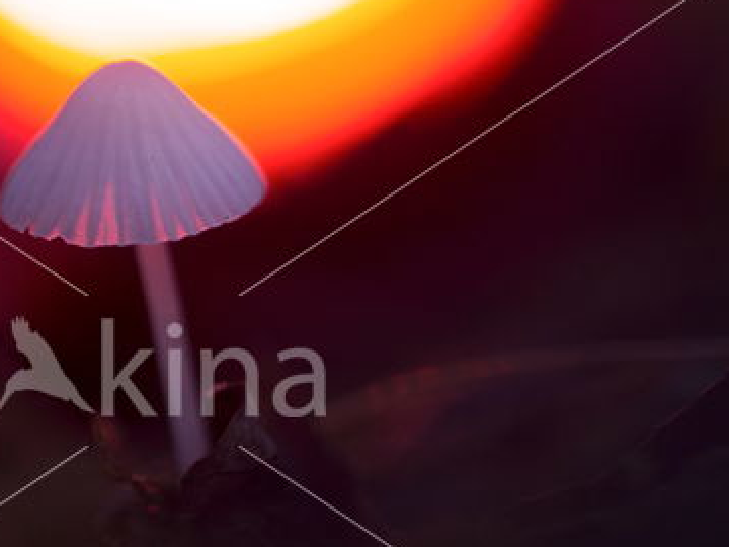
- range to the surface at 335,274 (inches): 5.7
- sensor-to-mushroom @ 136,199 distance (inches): 5.1
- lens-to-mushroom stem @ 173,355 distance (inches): 5.6
